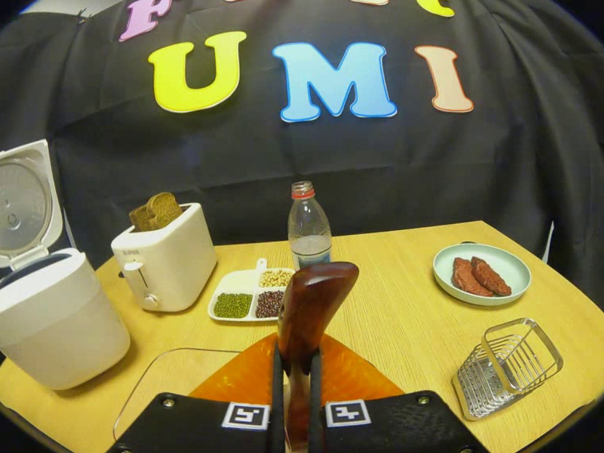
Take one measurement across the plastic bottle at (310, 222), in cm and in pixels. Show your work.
True span ≈ 5.7 cm
Edges: (287, 227), (327, 219)
Apparent span = √((327 - 287)² + (227 - 219)²) = 41 px
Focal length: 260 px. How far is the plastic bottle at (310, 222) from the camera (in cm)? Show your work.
Distance from the camera = focal length · true span / apparent span = 260 · 5.7 / 41 = 36.1 cm
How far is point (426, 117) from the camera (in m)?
0.646
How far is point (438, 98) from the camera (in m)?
0.622
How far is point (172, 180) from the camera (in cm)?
73.3
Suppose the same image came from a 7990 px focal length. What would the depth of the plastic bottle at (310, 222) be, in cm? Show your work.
Distance from the camera = focal length · true span / apparent span = 7990 · 5.7 / 41 = 1110.8 cm
